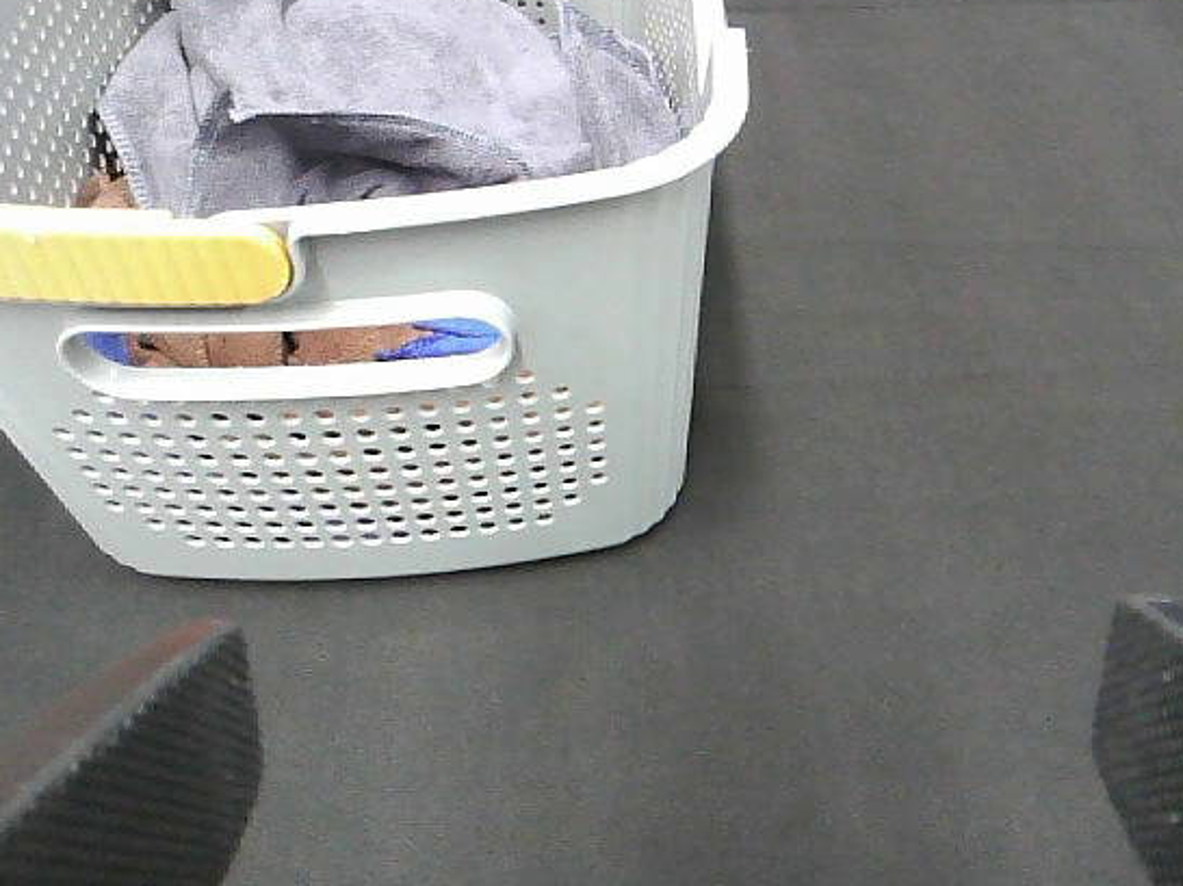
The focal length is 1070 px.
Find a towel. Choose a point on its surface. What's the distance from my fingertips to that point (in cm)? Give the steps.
Where the fingertips would meet: pixel (671, 686), depth ≈ 12.1 cm
Towel: pixel (362, 63), depth ≈ 51.5 cm
Forward = object depth - fingertip depth = 51.5 - 12.1 = 39.4 cm
Right of the fingertips ≈ -14.8 cm
Down from the fingertips ≈ -19.6 cm
Total distance = √(forward² + right² + down²) = √(39.4² + (-14.8)² + (-19.6)²) = 46.4 cm
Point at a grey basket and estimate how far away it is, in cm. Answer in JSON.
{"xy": [419, 486], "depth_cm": 36.1}
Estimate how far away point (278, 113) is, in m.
0.410
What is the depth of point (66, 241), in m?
0.256
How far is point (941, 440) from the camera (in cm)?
46.2
